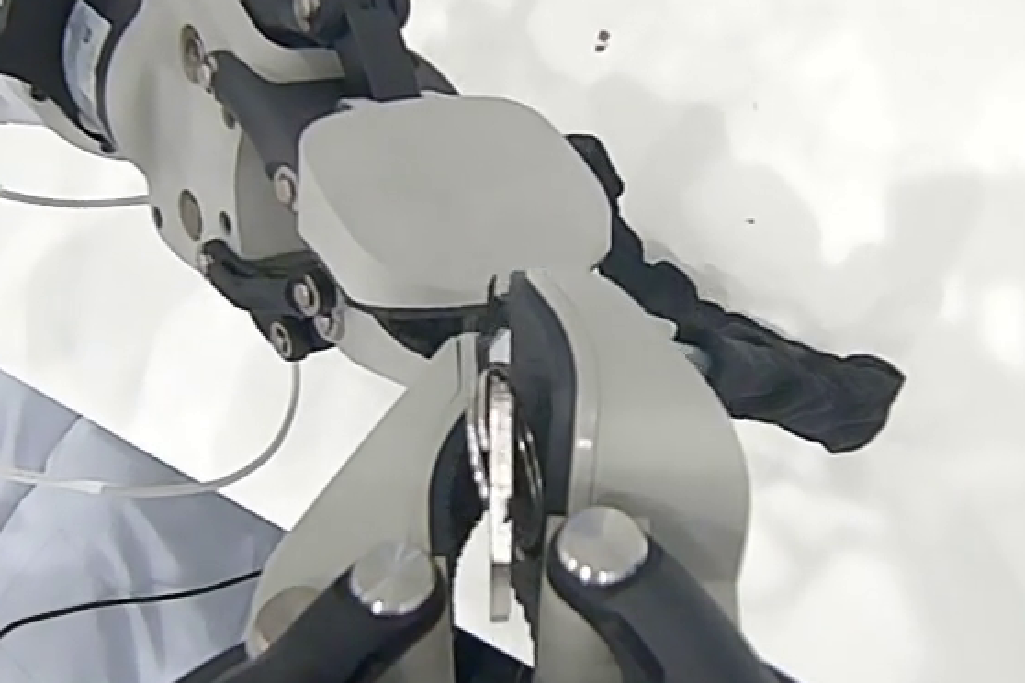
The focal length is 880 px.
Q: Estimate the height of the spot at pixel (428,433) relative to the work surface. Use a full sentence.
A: Measured up from the work surface, the spot at pixel (428,433) is at 11.1 in.
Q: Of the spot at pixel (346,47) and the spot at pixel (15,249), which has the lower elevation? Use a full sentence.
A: Of the spot at pixel (346,47) and the spot at pixel (15,249), the spot at pixel (15,249) is lower.
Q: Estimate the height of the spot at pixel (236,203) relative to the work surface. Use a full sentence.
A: Relative to the work surface, the height of the spot at pixel (236,203) is 8.9 in.
